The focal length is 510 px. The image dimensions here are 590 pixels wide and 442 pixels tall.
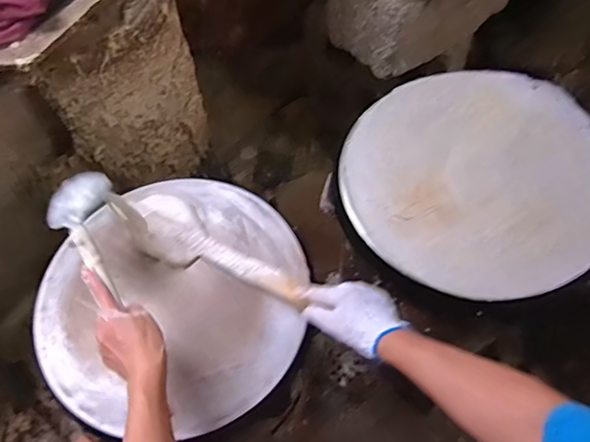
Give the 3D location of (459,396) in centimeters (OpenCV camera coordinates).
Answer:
(16.6, 17.8, 52.1)

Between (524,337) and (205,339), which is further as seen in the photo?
(524,337)

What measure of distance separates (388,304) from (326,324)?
0.082 meters

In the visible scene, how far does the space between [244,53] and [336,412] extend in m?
1.194

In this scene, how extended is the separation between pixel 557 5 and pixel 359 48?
1.939 feet

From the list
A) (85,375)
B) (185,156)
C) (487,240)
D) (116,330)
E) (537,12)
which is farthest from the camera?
(537,12)

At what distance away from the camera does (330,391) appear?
1.389m

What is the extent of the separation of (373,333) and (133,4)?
641 millimetres

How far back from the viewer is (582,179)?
2.555 ft

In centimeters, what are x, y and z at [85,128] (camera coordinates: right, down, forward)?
(-39.9, -17.6, 95.4)

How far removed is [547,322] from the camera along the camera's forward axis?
1.082m

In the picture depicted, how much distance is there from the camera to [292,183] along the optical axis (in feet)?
5.695

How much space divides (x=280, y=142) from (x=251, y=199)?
3.364 ft

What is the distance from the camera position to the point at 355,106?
1540mm

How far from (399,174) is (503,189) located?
0.498ft

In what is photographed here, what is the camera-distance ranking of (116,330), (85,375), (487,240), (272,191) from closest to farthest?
(116,330) → (85,375) → (487,240) → (272,191)

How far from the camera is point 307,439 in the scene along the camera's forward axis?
135.7cm

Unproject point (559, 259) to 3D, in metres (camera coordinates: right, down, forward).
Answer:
(0.362, 0.054, 0.724)

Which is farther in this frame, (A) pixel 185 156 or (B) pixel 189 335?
(A) pixel 185 156

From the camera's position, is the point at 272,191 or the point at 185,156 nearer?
the point at 185,156

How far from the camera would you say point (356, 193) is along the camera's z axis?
2.578 feet

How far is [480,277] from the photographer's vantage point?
28.15 inches

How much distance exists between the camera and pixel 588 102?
5.305 ft
